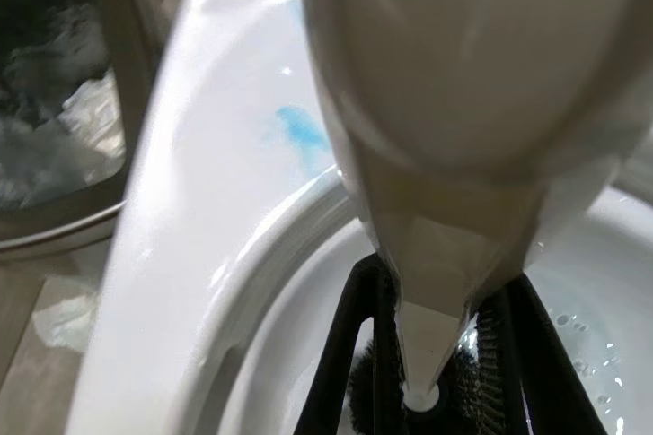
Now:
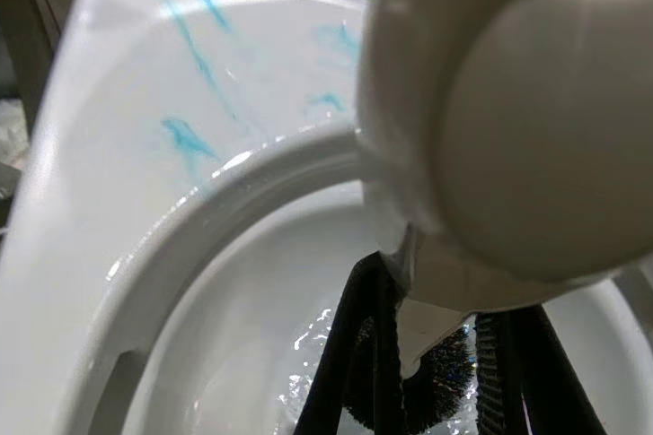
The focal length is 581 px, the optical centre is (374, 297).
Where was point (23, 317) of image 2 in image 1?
[134, 314]
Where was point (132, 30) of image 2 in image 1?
[246, 13]
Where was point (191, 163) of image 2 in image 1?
[308, 156]
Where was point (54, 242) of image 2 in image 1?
[165, 236]
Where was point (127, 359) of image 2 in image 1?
[232, 354]
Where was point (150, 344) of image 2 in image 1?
[249, 340]
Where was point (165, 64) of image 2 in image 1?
[281, 49]
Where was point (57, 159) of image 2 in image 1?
[169, 149]
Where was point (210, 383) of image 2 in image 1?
[301, 378]
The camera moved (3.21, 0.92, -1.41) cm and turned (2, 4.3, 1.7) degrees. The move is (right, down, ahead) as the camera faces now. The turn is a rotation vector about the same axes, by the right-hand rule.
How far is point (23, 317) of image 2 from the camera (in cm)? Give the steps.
Match in image 1: (134, 314)
Lens distortion: small
With the camera's turn undone = (134, 314) rotated by (-2, -4.3, -1.7) degrees = (82, 343)
Disparity in x = 82 - 23 = 59 px
Pixels from centre = 82 - 374 = -292 px
Depth = (focal length * move right - pixels from centre * move ahead) / disparity = (581 * 3.21 - (-292) * (-1.41)) / 59 = (1865.01 - 411.72) / 59 = 1453.29 / 59 = 24.6 cm
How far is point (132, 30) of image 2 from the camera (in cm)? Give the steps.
Match in image 1: (246, 13)
Lens distortion: small
With the camera's turn undone = (246, 13) rotated by (-2, -4.3, -1.7) degrees = (194, 37)
Disparity in x = 194 - 132 = 62 px
Pixels from centre = 194 - 374 = -180 px
Depth = (focal length * move right - pixels from centre * move ahead) / disparity = (581 * 3.21 - (-180) * (-1.41)) / 62 = (1865.01 - 253.8) / 62 = 1611.21 / 62 = 26.0 cm
